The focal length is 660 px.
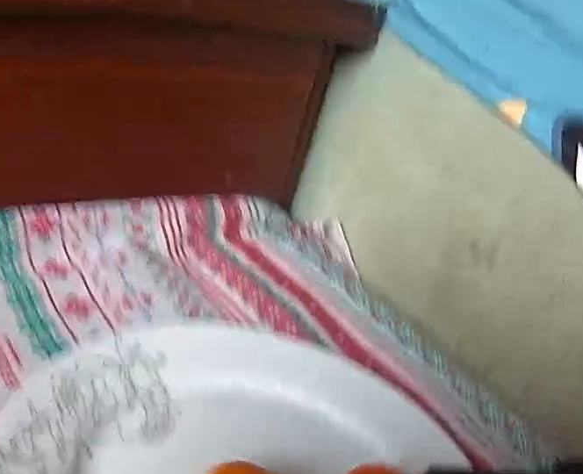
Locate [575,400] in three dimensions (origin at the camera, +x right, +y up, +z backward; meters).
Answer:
(0.164, -0.086, -0.339)

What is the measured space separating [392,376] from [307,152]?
19.5cm

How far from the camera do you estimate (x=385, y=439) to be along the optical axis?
285 millimetres

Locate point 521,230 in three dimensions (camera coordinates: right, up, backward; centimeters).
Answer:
(13.2, 0.7, -36.1)

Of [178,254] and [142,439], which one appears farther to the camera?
[178,254]

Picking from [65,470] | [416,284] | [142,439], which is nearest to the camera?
[65,470]

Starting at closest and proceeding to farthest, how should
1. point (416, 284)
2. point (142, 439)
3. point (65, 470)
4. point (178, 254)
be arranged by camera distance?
point (65, 470) → point (142, 439) → point (178, 254) → point (416, 284)

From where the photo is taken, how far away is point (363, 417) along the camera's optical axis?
0.961ft

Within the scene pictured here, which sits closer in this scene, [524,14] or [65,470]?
[65,470]

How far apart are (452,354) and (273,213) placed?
151 millimetres

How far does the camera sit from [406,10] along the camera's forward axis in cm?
40.6

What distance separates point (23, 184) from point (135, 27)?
0.101 metres

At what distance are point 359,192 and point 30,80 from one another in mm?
233

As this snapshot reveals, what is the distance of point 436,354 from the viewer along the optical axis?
359mm

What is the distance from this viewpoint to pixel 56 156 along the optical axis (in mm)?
328

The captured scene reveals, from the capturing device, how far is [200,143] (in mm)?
391

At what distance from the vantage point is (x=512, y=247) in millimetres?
366

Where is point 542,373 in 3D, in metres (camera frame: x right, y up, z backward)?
(0.147, -0.074, -0.355)

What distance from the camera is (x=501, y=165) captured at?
36.7 centimetres

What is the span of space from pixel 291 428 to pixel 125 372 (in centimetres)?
7.6

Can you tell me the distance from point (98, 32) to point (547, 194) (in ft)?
0.821

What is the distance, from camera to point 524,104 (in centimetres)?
35.0

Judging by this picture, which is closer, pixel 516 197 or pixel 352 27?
pixel 516 197
